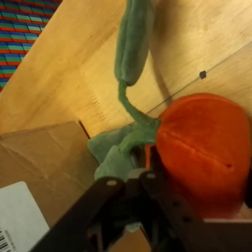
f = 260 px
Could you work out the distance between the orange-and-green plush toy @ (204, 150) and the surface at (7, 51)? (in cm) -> ~78.1 centimeters
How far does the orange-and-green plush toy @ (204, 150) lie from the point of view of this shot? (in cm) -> 13.1 centimeters, roughly.
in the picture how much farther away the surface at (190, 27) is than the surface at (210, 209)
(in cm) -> I'd say 4.8 centimeters.
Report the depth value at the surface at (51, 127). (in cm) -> 24.9 centimeters, roughly.
